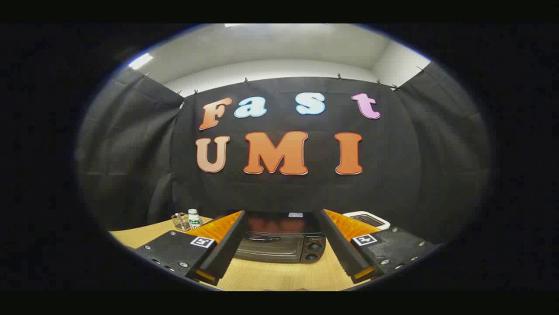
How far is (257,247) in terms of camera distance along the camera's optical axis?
0.374 meters

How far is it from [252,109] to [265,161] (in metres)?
0.394

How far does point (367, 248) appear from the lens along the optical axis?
62mm

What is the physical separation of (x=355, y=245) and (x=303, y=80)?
1.014m

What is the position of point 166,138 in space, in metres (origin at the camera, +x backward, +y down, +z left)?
(-0.846, -0.233, 0.939)

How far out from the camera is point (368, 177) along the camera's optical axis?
2.307 feet

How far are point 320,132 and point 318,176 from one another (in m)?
0.278

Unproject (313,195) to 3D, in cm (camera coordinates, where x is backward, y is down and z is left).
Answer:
(-73.5, 19.9, -16.1)

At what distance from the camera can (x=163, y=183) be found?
2.668 feet

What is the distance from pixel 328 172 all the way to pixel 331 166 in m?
0.039

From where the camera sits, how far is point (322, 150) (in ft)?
2.453

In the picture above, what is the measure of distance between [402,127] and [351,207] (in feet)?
2.302

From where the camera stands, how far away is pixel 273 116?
2.626 ft

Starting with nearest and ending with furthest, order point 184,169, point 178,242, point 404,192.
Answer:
point 178,242
point 404,192
point 184,169

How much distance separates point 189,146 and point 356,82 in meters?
1.296

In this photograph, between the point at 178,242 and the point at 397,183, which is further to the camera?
the point at 397,183

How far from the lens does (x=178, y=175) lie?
0.869 metres

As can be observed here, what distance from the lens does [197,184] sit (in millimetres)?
842

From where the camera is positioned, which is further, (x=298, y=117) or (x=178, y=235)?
(x=298, y=117)

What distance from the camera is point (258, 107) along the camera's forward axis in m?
0.820

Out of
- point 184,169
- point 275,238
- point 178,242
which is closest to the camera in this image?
point 178,242

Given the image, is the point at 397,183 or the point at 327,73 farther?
the point at 327,73

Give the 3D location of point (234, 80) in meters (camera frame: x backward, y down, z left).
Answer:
(-1.046, -0.865, 0.446)
